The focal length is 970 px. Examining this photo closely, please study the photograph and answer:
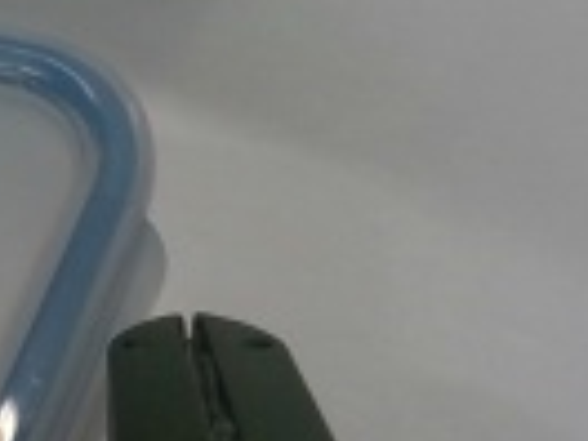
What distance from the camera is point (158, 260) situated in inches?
6.06

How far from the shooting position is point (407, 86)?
179 millimetres

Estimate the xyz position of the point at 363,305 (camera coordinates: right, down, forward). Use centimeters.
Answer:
(1.0, 1.3, 15.5)

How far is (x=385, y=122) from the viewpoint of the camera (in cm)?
17.4

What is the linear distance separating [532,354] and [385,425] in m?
0.03

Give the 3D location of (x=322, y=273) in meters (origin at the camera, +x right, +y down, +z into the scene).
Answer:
(0.004, 0.009, 0.157)

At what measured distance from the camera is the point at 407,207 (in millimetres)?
165

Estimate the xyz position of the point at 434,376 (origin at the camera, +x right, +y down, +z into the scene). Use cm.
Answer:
(2.0, 2.3, 14.9)

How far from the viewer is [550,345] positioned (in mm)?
153

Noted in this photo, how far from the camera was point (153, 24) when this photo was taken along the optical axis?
0.604ft

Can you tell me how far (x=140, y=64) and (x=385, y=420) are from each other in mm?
79

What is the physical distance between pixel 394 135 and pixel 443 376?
45 millimetres

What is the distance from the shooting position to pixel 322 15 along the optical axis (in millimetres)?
187

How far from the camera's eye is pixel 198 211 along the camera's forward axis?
162 millimetres

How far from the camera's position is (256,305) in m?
0.15
